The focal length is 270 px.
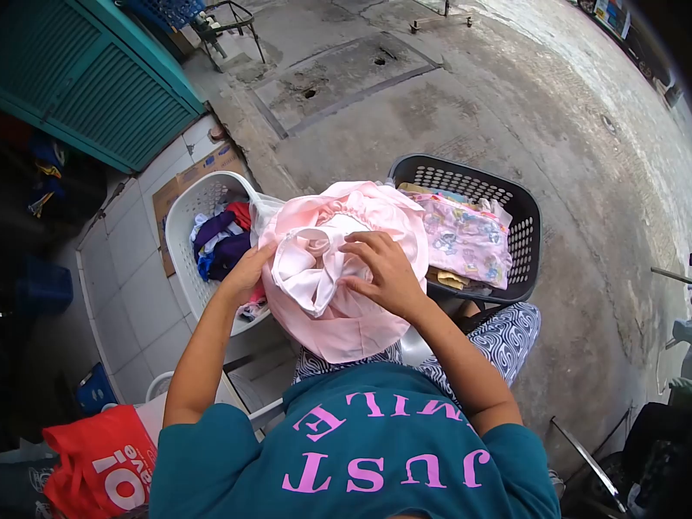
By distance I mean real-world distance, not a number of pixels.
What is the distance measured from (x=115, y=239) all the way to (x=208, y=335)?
143.6cm

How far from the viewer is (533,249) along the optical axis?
1.895 feet

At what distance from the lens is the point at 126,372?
39.57 inches

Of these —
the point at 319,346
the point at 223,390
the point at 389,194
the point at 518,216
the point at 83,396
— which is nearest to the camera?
the point at 319,346

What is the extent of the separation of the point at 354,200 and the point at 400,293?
0.231 meters

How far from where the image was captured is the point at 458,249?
2.115 ft

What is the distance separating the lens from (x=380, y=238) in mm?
359

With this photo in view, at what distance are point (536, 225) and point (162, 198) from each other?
5.273 feet

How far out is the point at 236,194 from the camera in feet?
2.592

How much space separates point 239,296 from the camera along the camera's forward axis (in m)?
0.370

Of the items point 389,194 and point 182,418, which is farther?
point 389,194

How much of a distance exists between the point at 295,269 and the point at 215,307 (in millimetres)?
133

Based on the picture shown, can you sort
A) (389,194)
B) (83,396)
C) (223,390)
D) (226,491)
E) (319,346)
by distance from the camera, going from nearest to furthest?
(226,491) → (319,346) → (223,390) → (389,194) → (83,396)

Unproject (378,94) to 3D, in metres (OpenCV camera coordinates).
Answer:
(0.181, -0.819, 1.142)

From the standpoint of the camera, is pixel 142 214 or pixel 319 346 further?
pixel 142 214

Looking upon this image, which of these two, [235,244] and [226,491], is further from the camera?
[235,244]

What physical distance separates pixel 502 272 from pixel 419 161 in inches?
14.24

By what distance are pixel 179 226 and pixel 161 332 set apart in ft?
2.396

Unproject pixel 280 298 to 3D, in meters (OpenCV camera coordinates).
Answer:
(-0.104, 0.062, 0.410)

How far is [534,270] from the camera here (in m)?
0.549

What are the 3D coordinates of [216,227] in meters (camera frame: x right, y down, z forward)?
(-0.377, -0.098, 0.714)

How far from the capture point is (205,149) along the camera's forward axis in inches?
45.71

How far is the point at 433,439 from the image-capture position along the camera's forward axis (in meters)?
0.226
